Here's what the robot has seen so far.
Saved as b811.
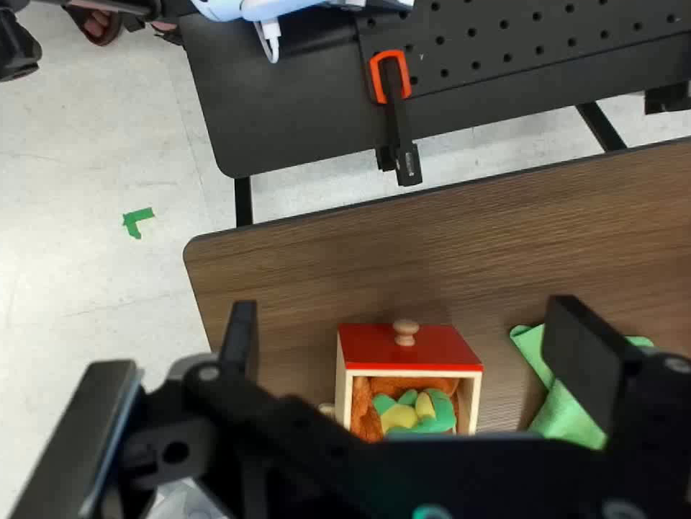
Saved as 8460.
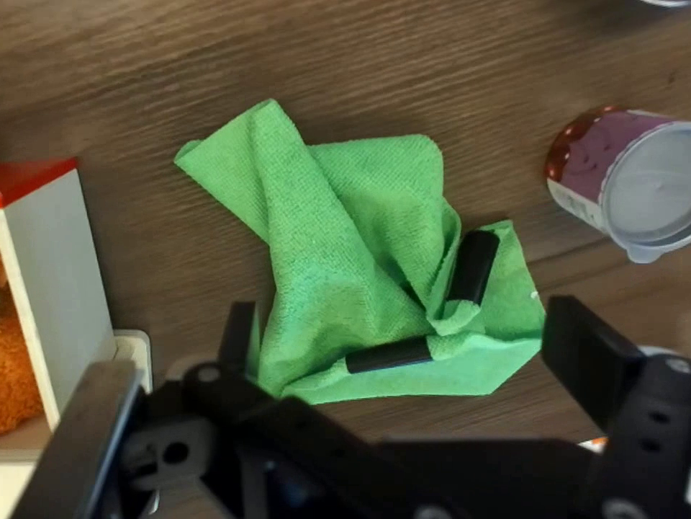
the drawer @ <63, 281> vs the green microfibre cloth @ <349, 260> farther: green microfibre cloth
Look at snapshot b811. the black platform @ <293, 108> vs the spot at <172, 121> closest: black platform @ <293, 108>
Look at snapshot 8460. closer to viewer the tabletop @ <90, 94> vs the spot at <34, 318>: spot at <34, 318>
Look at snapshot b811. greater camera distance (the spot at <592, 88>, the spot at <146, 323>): spot at <146, 323>
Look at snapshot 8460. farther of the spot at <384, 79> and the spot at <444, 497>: spot at <384, 79>
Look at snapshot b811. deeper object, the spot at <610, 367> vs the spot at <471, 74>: spot at <471, 74>
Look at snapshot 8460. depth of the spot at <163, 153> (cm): 29
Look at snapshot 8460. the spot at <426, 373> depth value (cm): 34
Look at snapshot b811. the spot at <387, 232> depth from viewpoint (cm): 51
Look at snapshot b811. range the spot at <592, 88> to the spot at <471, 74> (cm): 11
